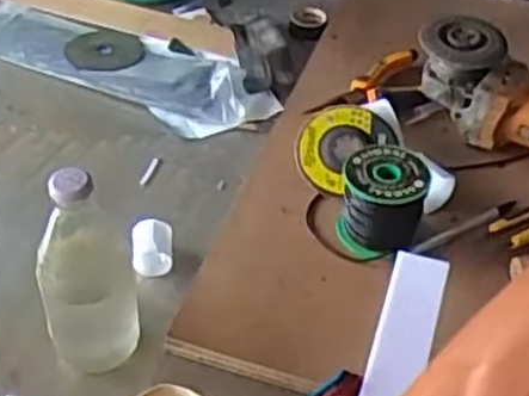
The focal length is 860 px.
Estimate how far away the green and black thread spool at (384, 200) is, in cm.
71.3
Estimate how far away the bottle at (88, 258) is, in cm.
61.5
